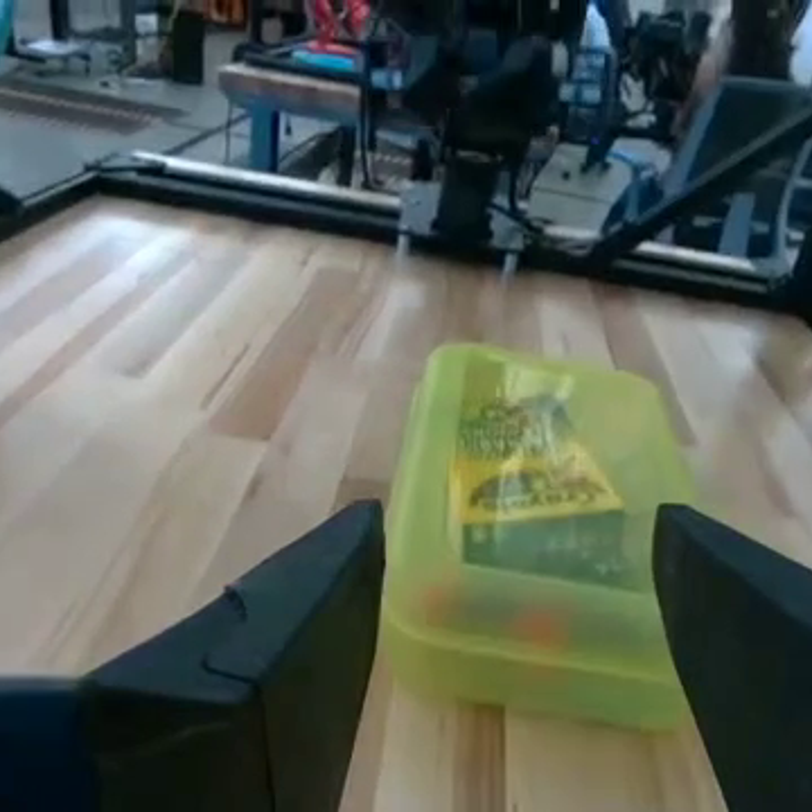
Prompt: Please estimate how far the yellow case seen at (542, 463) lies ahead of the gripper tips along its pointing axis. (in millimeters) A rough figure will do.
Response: 201 millimeters

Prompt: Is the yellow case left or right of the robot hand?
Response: right

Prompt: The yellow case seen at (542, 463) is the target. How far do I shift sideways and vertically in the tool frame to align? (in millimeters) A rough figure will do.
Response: right 23 millimeters, down 77 millimeters

